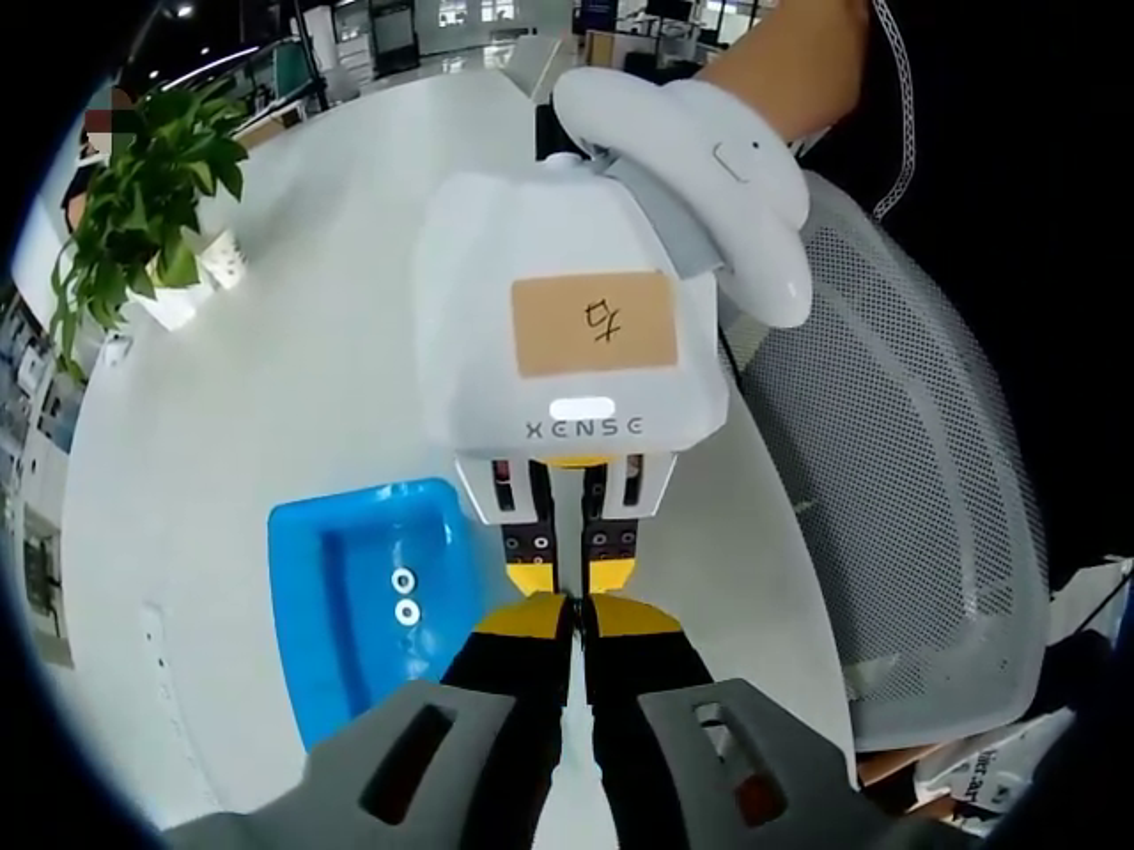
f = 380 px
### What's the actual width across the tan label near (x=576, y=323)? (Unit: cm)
roughly 1.4 cm

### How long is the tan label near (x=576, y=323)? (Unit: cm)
Around 2.4 cm long.

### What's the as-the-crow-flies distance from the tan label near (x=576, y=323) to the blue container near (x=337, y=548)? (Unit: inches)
Around 9.2 in.

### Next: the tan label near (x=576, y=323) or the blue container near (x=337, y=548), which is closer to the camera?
The tan label is closer.

